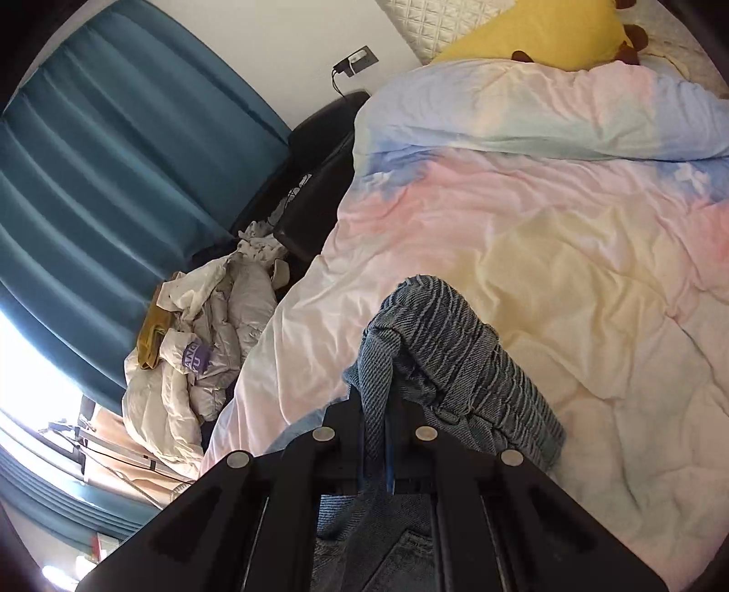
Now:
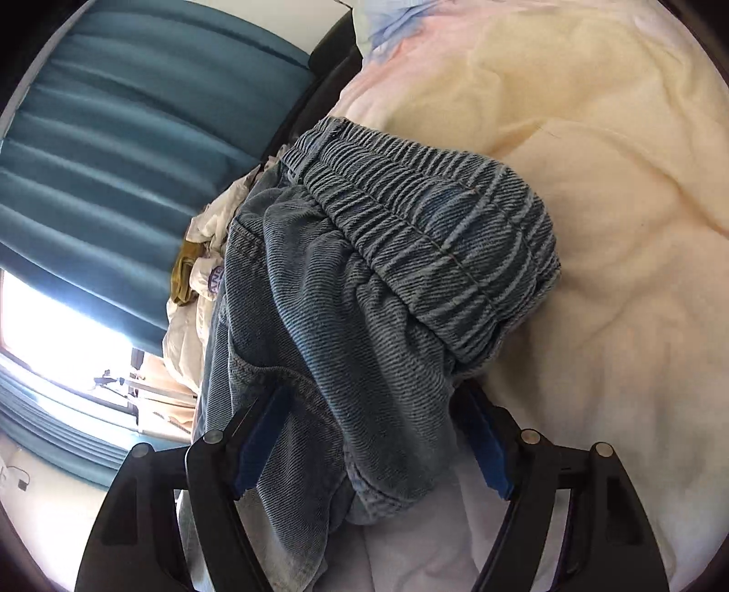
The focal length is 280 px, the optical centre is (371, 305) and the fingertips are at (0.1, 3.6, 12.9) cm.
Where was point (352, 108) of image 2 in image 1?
[371, 266]
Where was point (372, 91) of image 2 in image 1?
[394, 260]
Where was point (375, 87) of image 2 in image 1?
[395, 255]
